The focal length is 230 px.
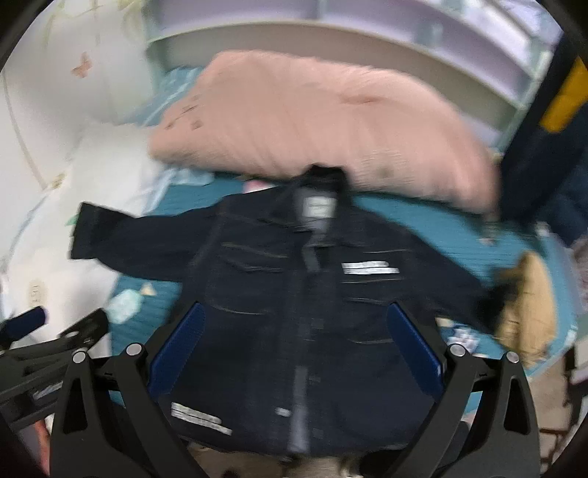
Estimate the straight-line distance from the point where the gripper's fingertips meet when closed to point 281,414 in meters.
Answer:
0.269

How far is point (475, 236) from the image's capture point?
1.657 feet

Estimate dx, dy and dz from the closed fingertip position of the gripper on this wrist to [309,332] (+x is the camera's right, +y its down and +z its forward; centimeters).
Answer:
(2.6, 12.1, 22.2)

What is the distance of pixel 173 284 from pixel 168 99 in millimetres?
834

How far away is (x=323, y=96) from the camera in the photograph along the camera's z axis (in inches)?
18.91

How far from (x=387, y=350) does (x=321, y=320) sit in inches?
5.14

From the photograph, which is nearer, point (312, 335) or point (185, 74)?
point (312, 335)

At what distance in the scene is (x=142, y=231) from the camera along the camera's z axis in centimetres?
43.0

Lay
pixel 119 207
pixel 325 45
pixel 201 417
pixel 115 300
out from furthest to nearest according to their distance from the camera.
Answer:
pixel 325 45, pixel 119 207, pixel 115 300, pixel 201 417

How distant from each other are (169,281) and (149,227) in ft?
0.506

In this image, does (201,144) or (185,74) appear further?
(185,74)

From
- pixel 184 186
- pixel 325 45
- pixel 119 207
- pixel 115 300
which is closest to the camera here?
pixel 115 300

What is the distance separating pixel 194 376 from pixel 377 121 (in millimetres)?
640

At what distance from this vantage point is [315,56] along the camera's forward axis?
74.5 centimetres

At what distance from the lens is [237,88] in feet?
1.578

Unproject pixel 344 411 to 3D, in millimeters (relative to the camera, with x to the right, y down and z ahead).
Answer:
(82, 275, 269)

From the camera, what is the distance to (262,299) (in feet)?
1.242

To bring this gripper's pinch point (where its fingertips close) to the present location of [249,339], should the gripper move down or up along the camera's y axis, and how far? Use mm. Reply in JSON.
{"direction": "down", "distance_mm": 129}

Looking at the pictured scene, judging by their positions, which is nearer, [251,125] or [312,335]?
[312,335]

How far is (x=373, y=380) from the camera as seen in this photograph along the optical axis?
30.0 centimetres

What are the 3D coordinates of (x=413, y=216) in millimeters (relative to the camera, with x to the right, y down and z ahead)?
(314, -55, 528)

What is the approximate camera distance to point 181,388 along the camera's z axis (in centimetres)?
27.0

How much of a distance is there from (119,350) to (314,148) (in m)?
0.583

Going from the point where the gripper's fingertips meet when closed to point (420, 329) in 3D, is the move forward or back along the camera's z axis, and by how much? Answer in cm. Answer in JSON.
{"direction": "back", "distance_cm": 5.0}

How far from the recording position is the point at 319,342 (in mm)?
341

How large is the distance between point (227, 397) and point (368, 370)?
230 mm

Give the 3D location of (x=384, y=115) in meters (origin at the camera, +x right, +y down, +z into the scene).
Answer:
(0.224, -0.300, 0.459)
